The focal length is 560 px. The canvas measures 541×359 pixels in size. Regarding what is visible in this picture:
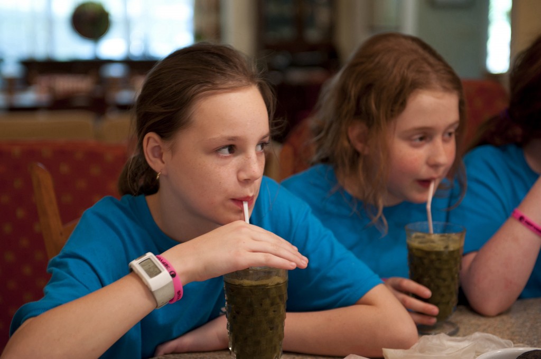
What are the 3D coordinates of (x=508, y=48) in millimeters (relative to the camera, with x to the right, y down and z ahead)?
(2373, -1303, 5539)

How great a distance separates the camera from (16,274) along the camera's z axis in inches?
81.5

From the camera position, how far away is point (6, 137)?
114 inches

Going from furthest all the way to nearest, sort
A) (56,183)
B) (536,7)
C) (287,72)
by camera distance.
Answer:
1. (287,72)
2. (536,7)
3. (56,183)

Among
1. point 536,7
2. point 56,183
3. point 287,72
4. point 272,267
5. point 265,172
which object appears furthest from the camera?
point 287,72

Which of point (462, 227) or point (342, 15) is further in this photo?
point (342, 15)

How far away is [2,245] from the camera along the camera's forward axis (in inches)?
80.1

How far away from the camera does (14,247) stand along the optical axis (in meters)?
2.04

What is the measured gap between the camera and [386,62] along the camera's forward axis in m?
1.33

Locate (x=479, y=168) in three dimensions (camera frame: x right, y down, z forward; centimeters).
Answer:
(55, -3, 145)

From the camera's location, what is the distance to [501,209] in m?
1.41

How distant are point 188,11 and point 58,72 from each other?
2.41 meters

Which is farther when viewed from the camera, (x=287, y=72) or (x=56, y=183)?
(x=287, y=72)

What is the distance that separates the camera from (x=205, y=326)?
1034 millimetres

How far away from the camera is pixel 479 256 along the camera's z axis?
4.15 ft

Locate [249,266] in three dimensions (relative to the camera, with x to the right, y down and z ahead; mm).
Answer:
(-32, 133, 853)

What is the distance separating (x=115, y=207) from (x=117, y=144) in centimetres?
111

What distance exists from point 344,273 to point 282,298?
273 millimetres

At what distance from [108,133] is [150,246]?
2276 mm

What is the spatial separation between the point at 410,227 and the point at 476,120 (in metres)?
1.70

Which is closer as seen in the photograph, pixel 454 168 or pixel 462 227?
pixel 462 227

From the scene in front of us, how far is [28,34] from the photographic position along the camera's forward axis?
9094 mm

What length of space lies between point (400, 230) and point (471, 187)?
0.22 metres
